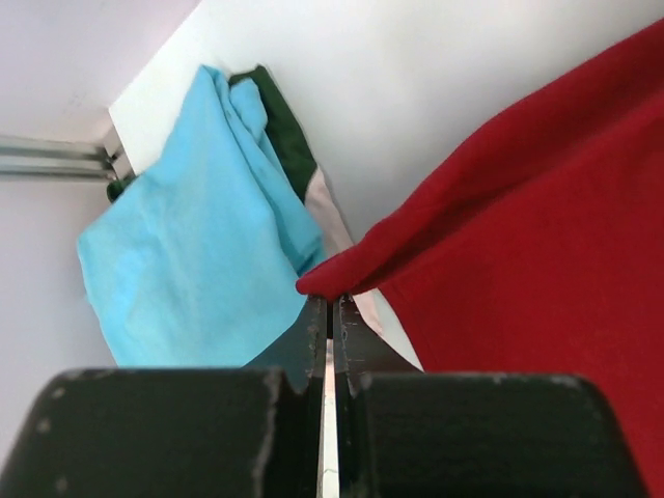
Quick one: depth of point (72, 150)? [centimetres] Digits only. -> 40.9
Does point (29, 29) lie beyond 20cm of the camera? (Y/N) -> Y
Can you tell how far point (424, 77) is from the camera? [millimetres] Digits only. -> 249
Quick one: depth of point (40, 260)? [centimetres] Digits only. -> 35.7
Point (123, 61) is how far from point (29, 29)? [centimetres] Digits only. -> 7.4
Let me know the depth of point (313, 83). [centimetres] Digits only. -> 28.6
